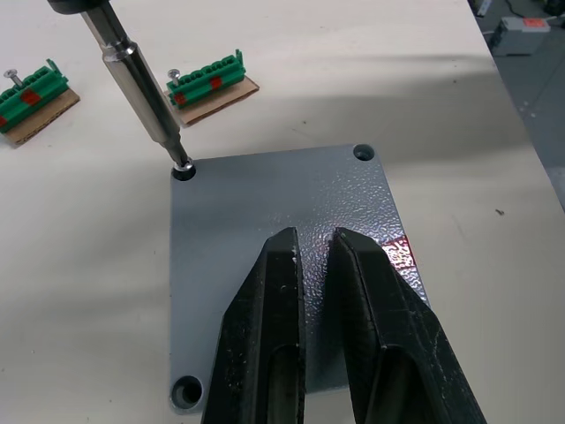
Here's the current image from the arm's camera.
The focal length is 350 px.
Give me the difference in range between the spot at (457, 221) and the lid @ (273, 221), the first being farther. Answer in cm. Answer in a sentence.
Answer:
Compared with the lid @ (273, 221), the spot at (457, 221) is farther from the lens by 6.9 cm.
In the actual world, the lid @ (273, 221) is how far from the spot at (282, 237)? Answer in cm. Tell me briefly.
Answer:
Straight-line distance, the lid @ (273, 221) to the spot at (282, 237): 1.3 cm.
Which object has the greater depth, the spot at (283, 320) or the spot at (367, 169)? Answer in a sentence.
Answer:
In terms of distance to the camera, between the spot at (283, 320) and the spot at (367, 169) the larger belongs to the spot at (367, 169).
